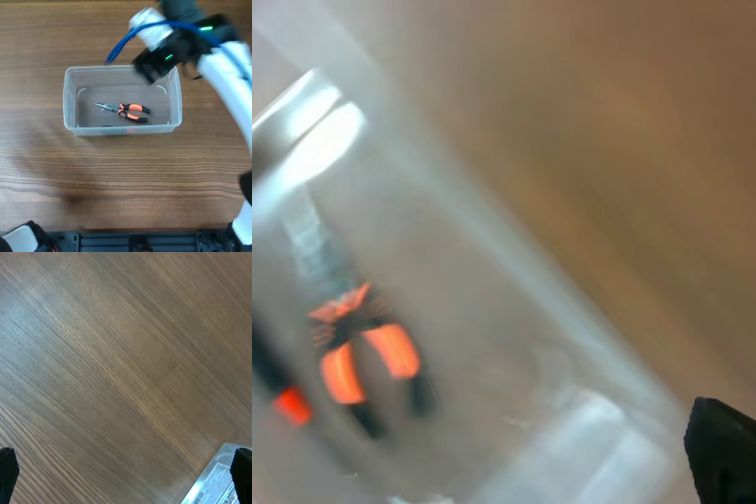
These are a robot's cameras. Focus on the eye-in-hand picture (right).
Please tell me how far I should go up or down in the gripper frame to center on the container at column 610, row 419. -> Down by 17.0 centimetres.
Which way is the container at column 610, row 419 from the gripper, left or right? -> Right.
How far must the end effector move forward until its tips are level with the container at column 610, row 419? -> 17.1 centimetres.
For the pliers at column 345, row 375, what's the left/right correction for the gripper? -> Left by 8.7 centimetres.
